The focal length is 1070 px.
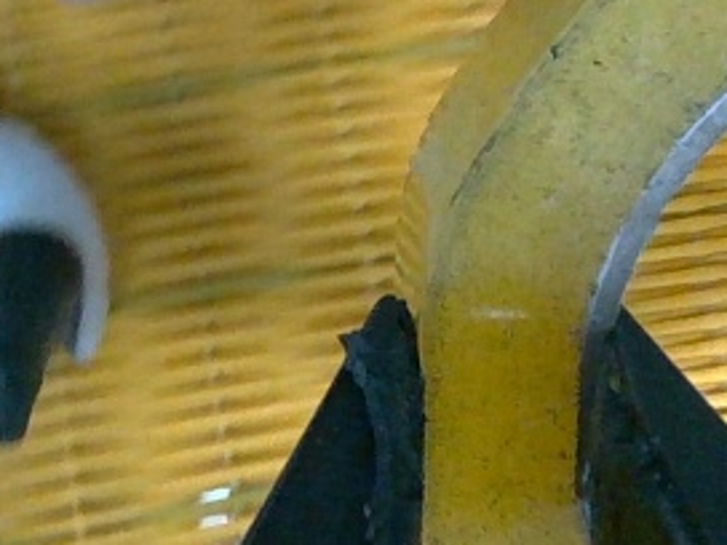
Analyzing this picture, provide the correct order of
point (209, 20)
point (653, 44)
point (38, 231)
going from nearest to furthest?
1. point (653, 44)
2. point (38, 231)
3. point (209, 20)

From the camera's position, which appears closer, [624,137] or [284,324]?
[624,137]

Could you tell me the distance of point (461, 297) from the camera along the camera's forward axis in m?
0.092

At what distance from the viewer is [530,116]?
89mm

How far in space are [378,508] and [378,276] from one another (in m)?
0.156

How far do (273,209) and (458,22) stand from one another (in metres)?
0.057

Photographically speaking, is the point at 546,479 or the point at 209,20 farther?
the point at 209,20

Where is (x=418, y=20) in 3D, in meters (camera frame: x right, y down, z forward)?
(0.012, -0.055, 0.228)

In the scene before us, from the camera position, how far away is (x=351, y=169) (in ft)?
0.751

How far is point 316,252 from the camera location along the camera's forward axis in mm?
229

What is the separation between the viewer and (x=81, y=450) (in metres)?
0.229

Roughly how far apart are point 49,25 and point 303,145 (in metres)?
0.060

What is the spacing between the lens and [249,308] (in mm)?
229

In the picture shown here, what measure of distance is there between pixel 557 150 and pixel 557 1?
0.017m

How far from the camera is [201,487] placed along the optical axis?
0.754 feet

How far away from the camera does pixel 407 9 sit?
228 millimetres

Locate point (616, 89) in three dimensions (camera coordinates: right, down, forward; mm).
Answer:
(21, -15, 88)

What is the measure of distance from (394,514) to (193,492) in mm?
163

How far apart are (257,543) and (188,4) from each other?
174 mm

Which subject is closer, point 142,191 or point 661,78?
point 661,78

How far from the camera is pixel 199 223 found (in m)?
0.230

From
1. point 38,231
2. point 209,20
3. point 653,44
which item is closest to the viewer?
point 653,44

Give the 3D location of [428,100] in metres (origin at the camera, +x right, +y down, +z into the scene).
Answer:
(0.014, -0.037, 0.228)
